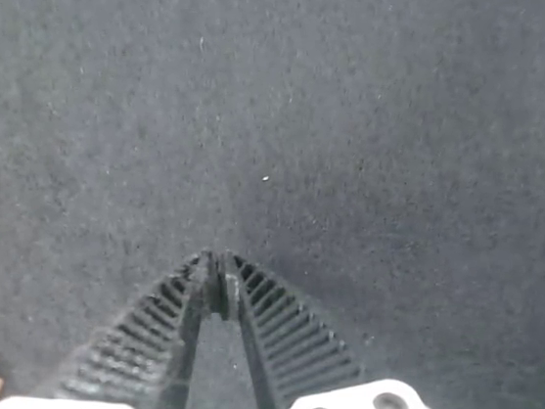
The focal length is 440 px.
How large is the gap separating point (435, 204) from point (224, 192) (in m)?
0.066

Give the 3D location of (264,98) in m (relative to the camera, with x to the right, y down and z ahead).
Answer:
(-0.002, -0.033, 0.140)

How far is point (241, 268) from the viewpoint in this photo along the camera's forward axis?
0.121 meters

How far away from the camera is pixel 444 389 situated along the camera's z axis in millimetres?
142

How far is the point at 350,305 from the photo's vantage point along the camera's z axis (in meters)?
0.141

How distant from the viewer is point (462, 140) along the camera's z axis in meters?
0.140

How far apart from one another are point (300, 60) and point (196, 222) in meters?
0.061

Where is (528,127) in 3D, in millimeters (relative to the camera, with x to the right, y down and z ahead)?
(78, -23, 140)

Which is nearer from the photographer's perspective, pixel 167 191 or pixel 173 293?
pixel 173 293

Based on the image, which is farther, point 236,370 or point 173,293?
point 236,370

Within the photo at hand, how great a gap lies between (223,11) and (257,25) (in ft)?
0.038

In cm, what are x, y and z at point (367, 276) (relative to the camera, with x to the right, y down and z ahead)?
(3.0, 2.3, 14.1)

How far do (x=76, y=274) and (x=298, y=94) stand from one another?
0.091 m

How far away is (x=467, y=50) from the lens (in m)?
0.139

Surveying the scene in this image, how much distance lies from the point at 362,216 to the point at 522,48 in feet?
0.231

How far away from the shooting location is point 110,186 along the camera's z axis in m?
0.140

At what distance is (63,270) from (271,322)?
0.079 metres

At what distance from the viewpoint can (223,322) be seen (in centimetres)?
14.1

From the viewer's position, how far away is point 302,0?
0.456 feet

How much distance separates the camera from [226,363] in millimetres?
141
